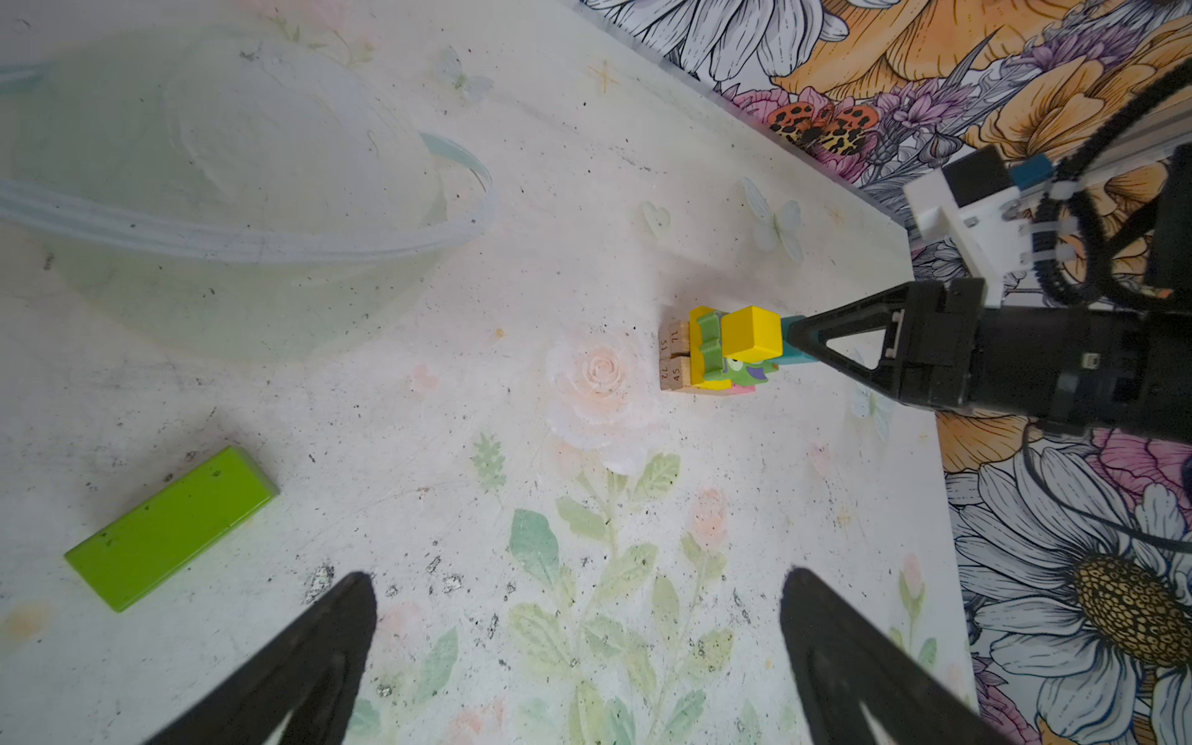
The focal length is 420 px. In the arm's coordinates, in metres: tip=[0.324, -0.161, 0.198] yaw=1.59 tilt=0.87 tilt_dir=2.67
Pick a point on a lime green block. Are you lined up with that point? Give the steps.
Lime green block: pixel (126, 560)
Where the gripper would land if lowered straight down: (425, 529)
Gap right in the image ≈ -0.119 m
Gap up in the image ≈ -0.004 m
Image right, in the arm's axes = (cos(yaw), sin(yaw)) = (cos(1.59), sin(1.59)) = (-0.019, 1.000)
Image up, in the arm's axes = (-sin(yaw), cos(yaw)) = (-1.000, -0.019)
Move = gap right × image right + gap up × image up = -0.119 × (-0.019, 1.000) + (-0.004) × (-1.000, -0.019) = (0.006, -0.119) m
Goal = tip + move = (0.324, -0.161) + (0.006, -0.119) = (0.330, -0.280) m
Length of the move = √(0.006² + (-0.119)²) = 0.119 m
Lined up (within 0.02 m)? 0.119 ≥ 0.02, so no
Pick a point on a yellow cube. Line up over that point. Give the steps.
Yellow cube: pixel (751, 329)
Where the gripper would land if lowered straight down: (425, 529)
Gap right in the image ≈ 0.190 m
Gap up in the image ≈ 0.119 m
Image right, in the arm's axes = (cos(yaw), sin(yaw)) = (cos(1.59), sin(1.59)) = (-0.019, 1.000)
Image up, in the arm's axes = (-sin(yaw), cos(yaw)) = (-1.000, -0.019)
Move = gap right × image right + gap up × image up = 0.190 × (-0.019, 1.000) + 0.119 × (-1.000, -0.019) = (-0.123, 0.188) m
Goal = tip + move = (0.324, -0.161) + (-0.123, 0.188) = (0.201, 0.027) m
Length of the move = √((-0.123)² + 0.188²) = 0.225 m
Already lined up (within 0.02 m)? 0.225 ≥ 0.02, so no
